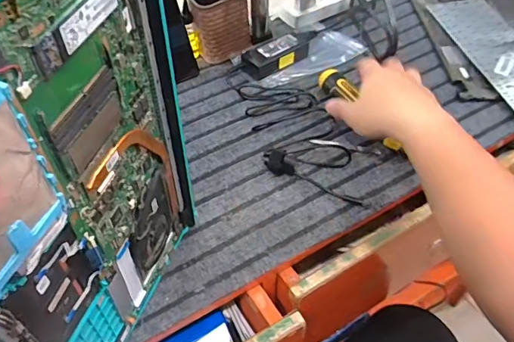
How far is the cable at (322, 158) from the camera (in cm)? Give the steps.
Edges: (263, 162), (367, 203)
Physical size: about 14.4 cm
Apparent size = sqrt((367 - 263)^2 + (203 - 162)^2) = 112 px
Focal length: about 450 px
Distance = focal length * physical size / apparent size = 450 * 14.4 / 112 = 57.9 cm
